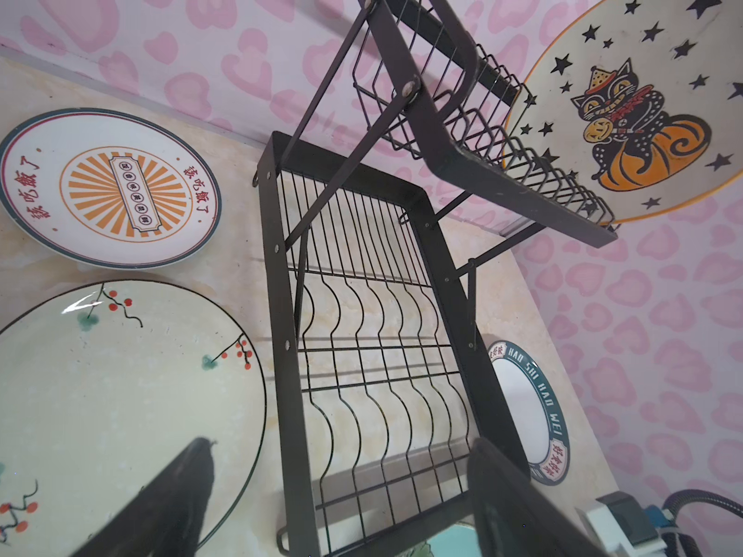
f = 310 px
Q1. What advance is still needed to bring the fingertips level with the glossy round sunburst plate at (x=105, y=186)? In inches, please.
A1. ~10.0 inches

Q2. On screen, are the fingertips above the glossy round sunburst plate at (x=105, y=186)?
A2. no

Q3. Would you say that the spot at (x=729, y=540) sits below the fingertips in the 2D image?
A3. yes

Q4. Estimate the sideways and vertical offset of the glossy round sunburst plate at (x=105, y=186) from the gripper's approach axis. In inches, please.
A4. left 8.8 inches, up 1.0 inches

